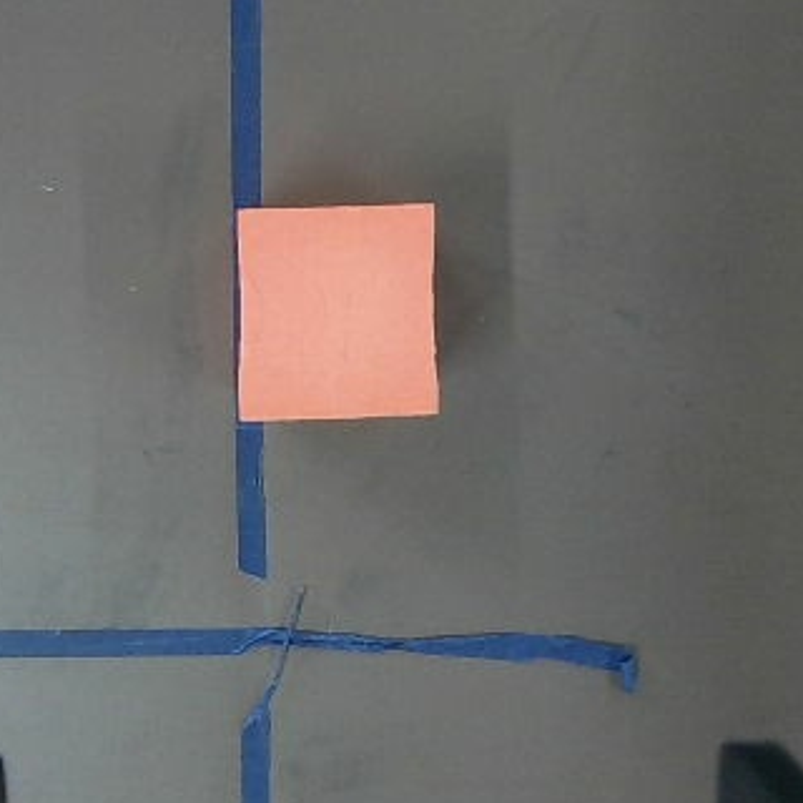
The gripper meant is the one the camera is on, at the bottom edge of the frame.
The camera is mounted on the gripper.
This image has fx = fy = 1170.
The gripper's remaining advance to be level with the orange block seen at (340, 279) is 19.1 cm.
